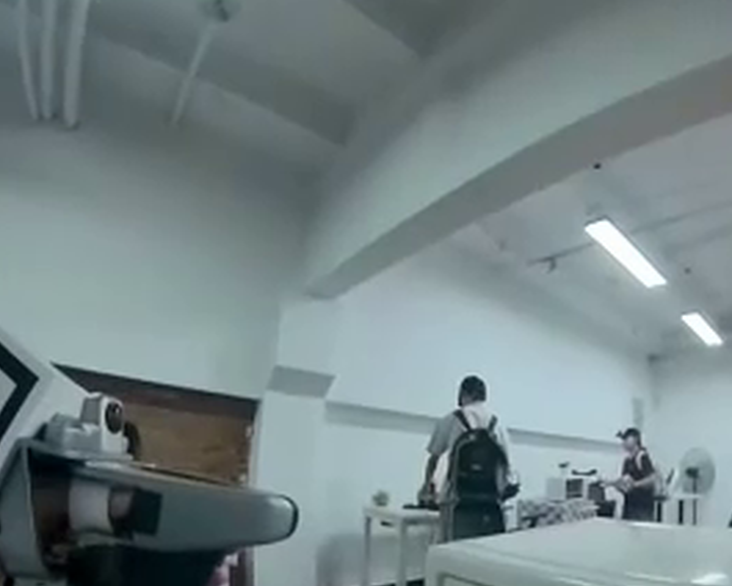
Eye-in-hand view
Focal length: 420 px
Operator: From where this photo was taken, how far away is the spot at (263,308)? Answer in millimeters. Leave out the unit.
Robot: 3002
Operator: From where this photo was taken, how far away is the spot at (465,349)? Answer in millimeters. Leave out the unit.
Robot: 3622
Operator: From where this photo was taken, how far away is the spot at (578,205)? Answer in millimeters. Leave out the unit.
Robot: 3318
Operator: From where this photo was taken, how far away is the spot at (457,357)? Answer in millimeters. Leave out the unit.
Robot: 3573
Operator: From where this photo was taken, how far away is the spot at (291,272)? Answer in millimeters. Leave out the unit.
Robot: 3135
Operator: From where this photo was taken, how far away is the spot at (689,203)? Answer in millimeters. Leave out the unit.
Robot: 2870
